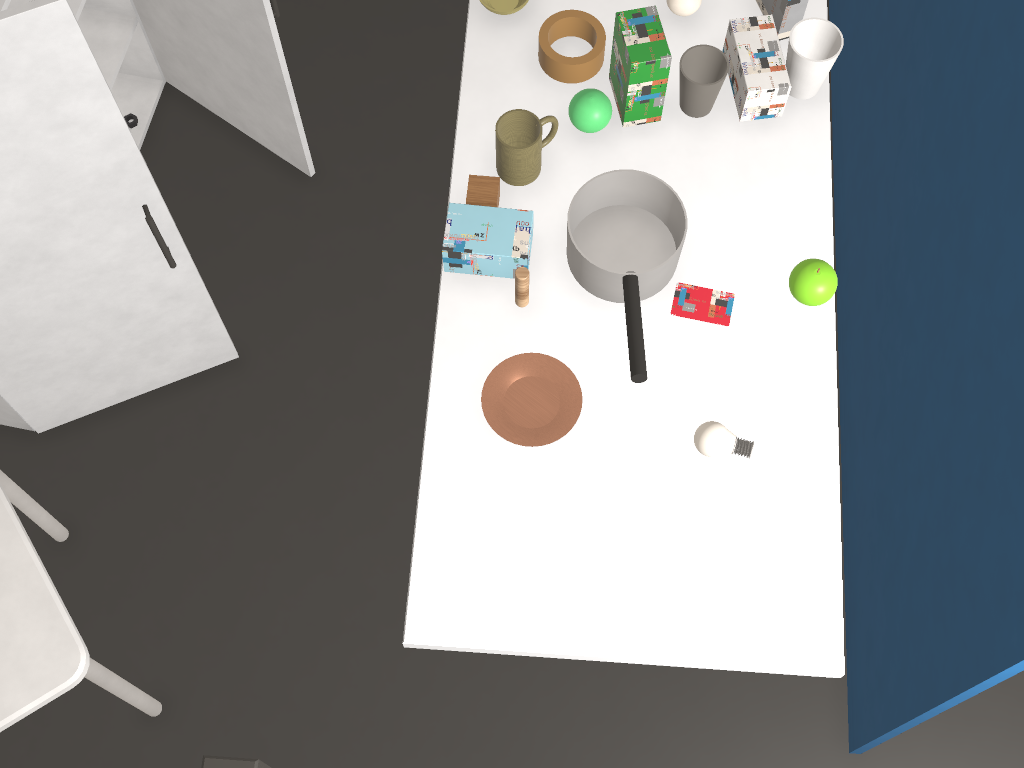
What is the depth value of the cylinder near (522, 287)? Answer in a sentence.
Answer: The distance from the camera to the cylinder near (522, 287) comes out to 6.0 ft.
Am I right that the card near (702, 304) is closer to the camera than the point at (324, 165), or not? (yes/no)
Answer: yes
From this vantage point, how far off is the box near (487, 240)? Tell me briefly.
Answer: The box near (487, 240) is at a depth of 6.1 ft.
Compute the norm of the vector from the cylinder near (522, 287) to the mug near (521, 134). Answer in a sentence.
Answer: The vector from the cylinder near (522, 287) to the mug near (521, 134) has a length of 0.9 ft.
